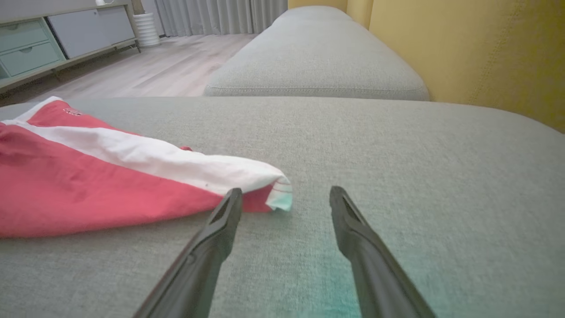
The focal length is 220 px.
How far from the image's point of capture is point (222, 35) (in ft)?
10.431

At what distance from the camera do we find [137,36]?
247.5cm

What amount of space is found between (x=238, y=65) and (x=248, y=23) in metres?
3.221

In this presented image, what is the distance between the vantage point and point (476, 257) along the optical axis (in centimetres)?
12.9

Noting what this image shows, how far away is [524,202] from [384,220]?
11.8 cm

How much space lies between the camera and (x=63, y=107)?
0.253m

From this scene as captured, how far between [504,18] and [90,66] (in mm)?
3064

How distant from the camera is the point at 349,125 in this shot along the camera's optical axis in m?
0.249

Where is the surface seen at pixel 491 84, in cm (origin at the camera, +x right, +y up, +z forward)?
(38.6, 17.2, 38.6)

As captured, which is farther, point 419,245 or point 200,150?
point 200,150

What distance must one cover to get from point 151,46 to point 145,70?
1.208 metres

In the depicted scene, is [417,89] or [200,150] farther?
[417,89]

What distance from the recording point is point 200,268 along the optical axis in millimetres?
68

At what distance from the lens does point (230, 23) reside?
313.3cm

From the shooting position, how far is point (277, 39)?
2.442 feet

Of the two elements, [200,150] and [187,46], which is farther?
[187,46]

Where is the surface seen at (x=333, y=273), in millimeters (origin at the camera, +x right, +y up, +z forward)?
(29, -55, 124)
